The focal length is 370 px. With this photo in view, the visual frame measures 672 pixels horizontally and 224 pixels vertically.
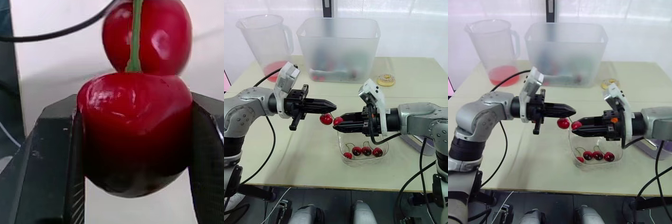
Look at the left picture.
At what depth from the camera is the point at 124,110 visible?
8.2 centimetres

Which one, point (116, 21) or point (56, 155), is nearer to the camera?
point (56, 155)

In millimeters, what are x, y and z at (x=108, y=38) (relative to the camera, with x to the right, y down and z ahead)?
(-1, -21, 104)

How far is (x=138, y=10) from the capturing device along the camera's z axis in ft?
0.313

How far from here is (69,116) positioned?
3.11 inches

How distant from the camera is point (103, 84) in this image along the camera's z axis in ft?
0.286

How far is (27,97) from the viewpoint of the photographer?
35.9 centimetres

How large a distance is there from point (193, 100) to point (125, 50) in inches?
0.98

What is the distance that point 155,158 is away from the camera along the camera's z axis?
3.29 inches

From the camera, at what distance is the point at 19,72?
38.3cm

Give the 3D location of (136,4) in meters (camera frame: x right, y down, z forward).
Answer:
(0.006, -0.028, 0.094)

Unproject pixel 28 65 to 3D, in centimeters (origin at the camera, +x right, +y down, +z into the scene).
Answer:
(-8.7, -4.8, 38.3)

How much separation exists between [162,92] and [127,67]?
0.072 ft

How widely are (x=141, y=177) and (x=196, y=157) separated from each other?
0.043ft

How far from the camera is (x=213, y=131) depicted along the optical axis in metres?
0.074

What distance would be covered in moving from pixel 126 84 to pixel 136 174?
0.020m

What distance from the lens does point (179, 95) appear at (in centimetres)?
8.7

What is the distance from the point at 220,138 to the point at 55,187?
0.032 m

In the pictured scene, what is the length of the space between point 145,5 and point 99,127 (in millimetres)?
37
